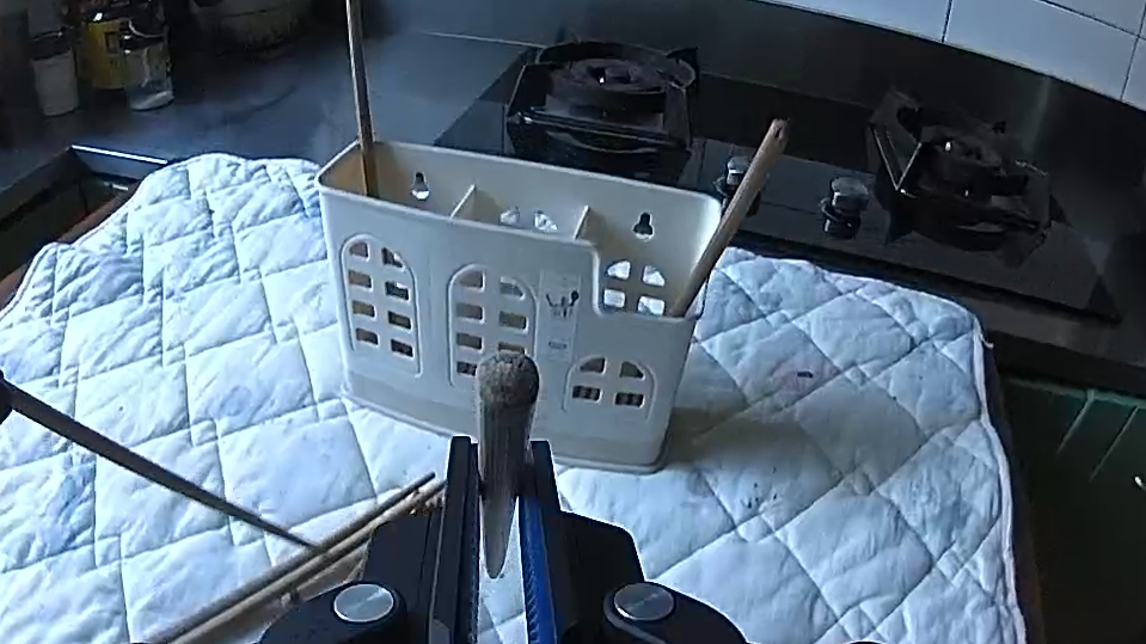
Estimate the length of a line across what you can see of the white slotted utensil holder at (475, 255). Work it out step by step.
Actual size: about 18.3 cm
Opposite edges: (332, 266), (691, 338)
Size in the image = sqrt((691 - 332)^2 + (338 - 266)^2) = 366 px
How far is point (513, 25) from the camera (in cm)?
106.3
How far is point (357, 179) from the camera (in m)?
0.389
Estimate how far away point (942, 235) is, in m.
0.648
